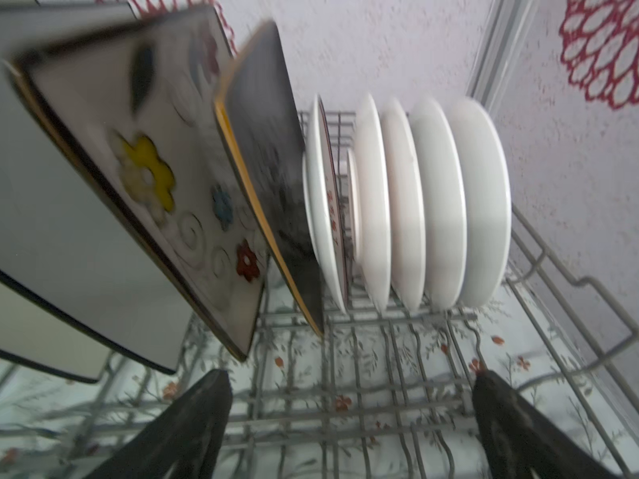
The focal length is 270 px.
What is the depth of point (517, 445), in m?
0.07
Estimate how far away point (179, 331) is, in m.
0.22
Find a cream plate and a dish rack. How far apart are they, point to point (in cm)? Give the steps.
Cream plate: at (444, 212), depth: about 17.2 cm
Dish rack: at (330, 414), depth: about 20.9 cm
Offset across the image: about 16.4 cm
Depth offset = 20.9 - 17.2 = 3.7 cm
Total distance = sqrt(offset across the image^2 + depth offset^2) = sqrt(16.4^2 + 3.7^2) = 16.8 cm
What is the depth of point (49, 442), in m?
0.19
